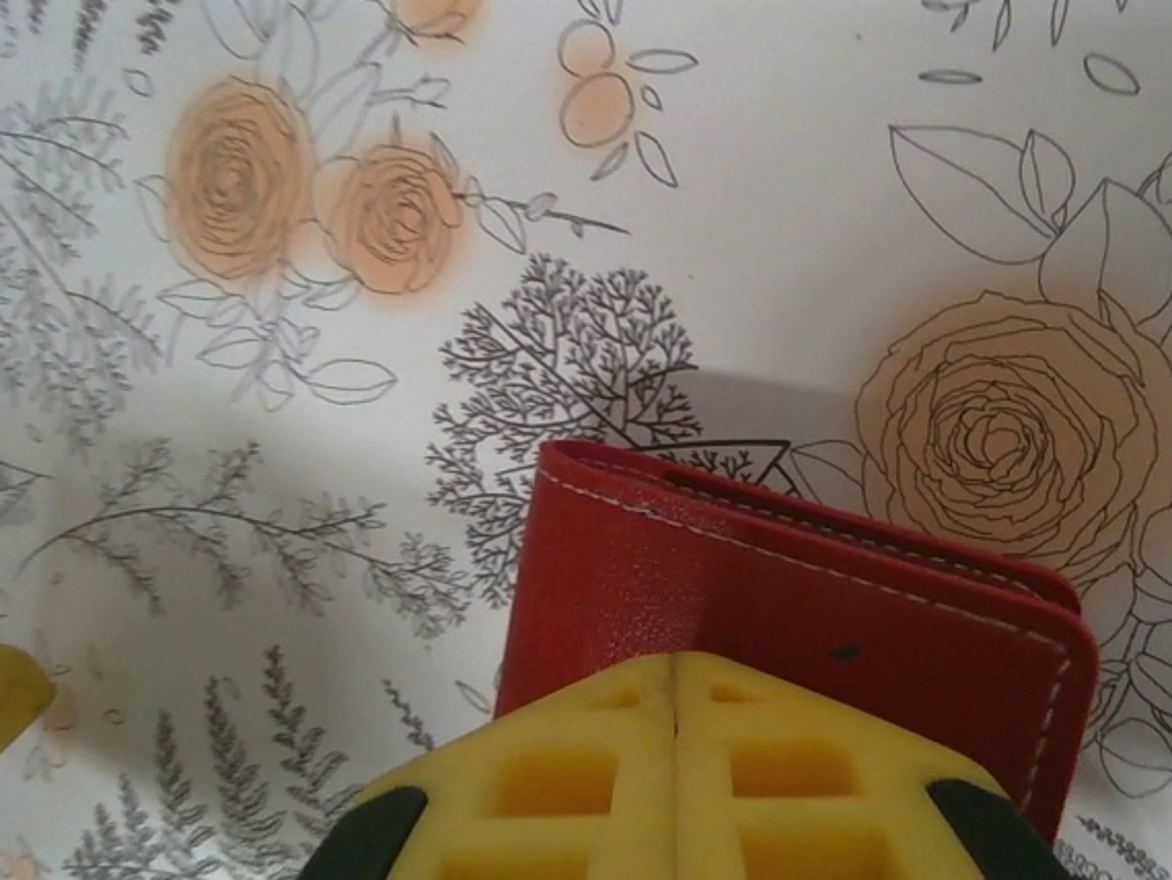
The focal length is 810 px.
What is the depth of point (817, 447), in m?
0.114
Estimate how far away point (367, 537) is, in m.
0.146
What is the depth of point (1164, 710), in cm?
9.8
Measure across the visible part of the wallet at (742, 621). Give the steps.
Real size ≈ 7.3 cm
Endpoints: (518, 571), (1090, 699)
Size in pixels = √((1090 − 518)² + (699 − 571)²) = 586 px
